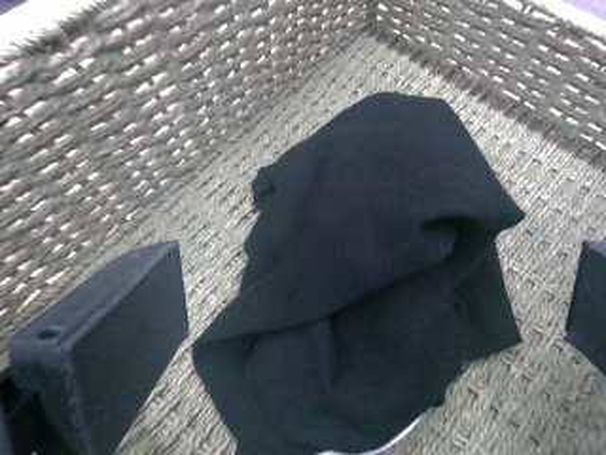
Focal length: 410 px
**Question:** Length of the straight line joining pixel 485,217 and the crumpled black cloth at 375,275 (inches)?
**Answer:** 2.0 inches.

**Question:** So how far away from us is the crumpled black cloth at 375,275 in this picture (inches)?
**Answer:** 6.0 inches.

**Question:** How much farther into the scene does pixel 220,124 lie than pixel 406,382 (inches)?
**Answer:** 4.3 inches.

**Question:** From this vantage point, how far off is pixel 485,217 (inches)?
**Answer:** 6.2 inches.

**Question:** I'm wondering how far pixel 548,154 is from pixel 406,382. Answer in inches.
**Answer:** 7.7 inches.

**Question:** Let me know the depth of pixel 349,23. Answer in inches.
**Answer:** 12.0 inches.

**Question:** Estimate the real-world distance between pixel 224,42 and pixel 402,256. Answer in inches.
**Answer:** 6.1 inches.

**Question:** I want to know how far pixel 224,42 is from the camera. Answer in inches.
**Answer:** 8.8 inches.

